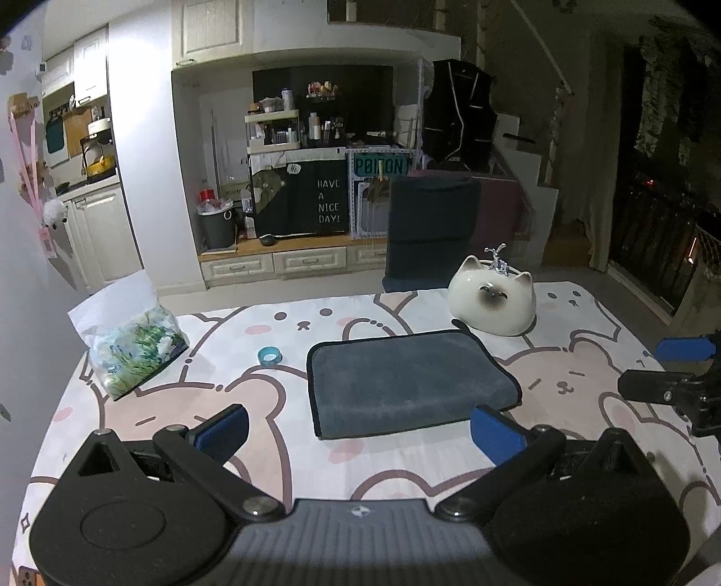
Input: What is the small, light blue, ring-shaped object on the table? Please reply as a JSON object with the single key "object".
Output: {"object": "what appears to be a roll of tape"}
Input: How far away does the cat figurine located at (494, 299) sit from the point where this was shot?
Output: 0.56 metres
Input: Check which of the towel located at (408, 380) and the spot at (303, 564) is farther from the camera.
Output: the towel located at (408, 380)
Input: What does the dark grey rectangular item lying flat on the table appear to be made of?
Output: Soft fabric
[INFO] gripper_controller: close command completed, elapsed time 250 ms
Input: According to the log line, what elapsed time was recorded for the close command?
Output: The recorded elapsed time was 250 ms.
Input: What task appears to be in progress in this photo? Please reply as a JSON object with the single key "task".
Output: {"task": "handling a grey cloth laid flat on a table, possibly to fold it"}
